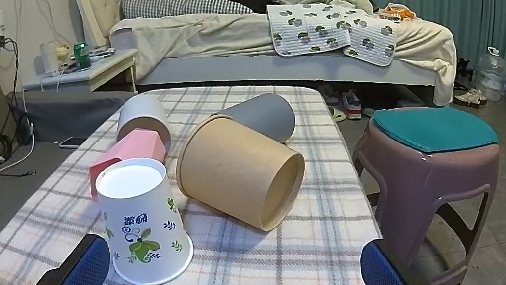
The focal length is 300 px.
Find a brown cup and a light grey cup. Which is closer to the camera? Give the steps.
Brown cup: pixel (229, 167), depth ≈ 24.4 cm
Light grey cup: pixel (267, 114), depth ≈ 35.8 cm
Compare the depths: 24.4 < 35.8
Closer to the camera: brown cup
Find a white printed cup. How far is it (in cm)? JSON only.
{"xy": [150, 245], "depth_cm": 20.4}
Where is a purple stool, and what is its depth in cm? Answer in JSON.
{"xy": [420, 183], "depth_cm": 46.3}
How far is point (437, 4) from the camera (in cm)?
245.1
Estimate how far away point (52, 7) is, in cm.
119.7
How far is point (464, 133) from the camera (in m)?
0.503
